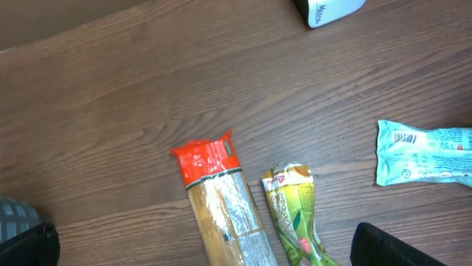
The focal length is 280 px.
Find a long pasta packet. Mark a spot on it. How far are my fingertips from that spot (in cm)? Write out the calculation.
Where the fingertips would meet: pixel (198, 238), depth ≈ 9.5 cm
Long pasta packet: pixel (240, 255), depth ≈ 33.5 cm
Ahead = object depth − fingertip depth = 33.5 − 9.5 = 24.0 cm
Right of the fingertips ≈ 4.8 cm
Down from the fingertips ≈ 10.5 cm
Straight-line distance = √(ahead² + right² + down²) = √(24.0² + 4.8² + 10.5²) = 26.6 cm
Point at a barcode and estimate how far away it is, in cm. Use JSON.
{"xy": [404, 138], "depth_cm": 36.3}
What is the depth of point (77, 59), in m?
0.534
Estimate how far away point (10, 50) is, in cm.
58.4
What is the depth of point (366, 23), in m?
0.423
